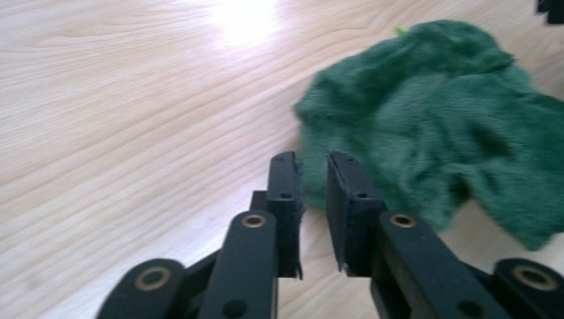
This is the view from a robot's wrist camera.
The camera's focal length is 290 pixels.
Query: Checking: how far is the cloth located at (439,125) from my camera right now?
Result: 6.1 inches
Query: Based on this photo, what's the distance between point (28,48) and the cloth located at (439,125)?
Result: 10.9 inches
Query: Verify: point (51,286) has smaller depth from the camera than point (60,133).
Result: yes
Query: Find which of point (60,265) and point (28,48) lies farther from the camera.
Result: point (28,48)
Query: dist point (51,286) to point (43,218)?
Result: 1.4 inches
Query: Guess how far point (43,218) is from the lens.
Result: 6.0 inches
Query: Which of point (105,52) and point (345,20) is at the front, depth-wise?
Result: point (105,52)
